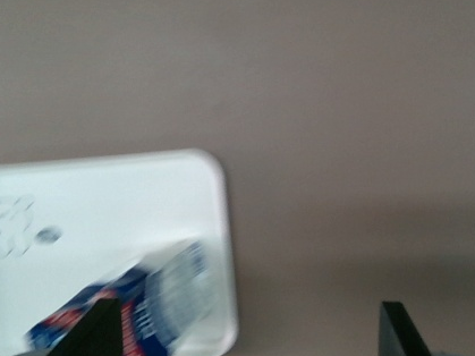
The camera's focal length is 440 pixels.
Estimate how much forward motion is left before the fingertips draw level with the milk. Give it in m. Reply in plain English. -> The remaining forward travel before the fingers are even with the milk is 0.14 m.
Estimate how much forward motion is left before the fingertips draw level with the faint bunny drawing. Give it in m. Reply in plain English. -> The remaining forward travel before the fingers are even with the faint bunny drawing is 0.31 m.
Estimate how much forward motion is left before the fingertips draw level with the tray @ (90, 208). Give it in m. Reply in plain English. -> The remaining forward travel before the fingers are even with the tray is 0.30 m.
